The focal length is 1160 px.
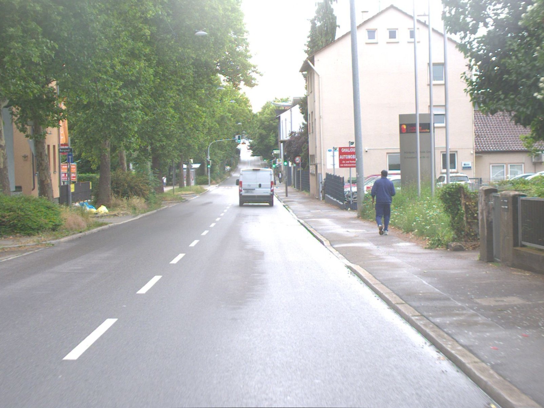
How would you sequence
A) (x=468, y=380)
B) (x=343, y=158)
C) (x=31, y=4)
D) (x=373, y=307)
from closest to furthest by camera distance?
(x=468, y=380) → (x=373, y=307) → (x=31, y=4) → (x=343, y=158)

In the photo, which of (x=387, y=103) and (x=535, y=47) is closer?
(x=535, y=47)

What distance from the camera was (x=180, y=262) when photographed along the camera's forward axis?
72.0 feet

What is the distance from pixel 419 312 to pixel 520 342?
2.88 meters

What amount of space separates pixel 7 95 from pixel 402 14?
49.9m

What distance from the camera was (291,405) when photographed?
26.6 feet

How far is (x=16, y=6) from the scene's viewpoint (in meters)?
27.8

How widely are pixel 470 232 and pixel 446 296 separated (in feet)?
35.1

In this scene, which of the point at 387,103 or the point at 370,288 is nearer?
the point at 370,288

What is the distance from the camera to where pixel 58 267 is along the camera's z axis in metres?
21.2

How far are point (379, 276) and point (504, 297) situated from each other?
3.98 m

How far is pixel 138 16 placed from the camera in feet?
136

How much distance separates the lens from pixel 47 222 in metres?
29.2

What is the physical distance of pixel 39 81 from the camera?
1259 inches

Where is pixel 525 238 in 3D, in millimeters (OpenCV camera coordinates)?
(4078, 559, 18786)

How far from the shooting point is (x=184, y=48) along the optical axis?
57.7 metres

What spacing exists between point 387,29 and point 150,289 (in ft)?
207

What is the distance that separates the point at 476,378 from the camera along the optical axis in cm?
903

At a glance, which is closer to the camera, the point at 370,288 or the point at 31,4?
the point at 370,288

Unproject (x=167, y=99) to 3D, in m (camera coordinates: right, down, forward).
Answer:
(-5.06, -5.02, 56.34)

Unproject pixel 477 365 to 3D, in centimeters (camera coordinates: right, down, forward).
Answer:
(164, 128, 932)

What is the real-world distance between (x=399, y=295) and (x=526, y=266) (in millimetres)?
4315

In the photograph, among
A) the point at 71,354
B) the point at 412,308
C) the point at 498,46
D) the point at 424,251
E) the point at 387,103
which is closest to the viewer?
the point at 71,354
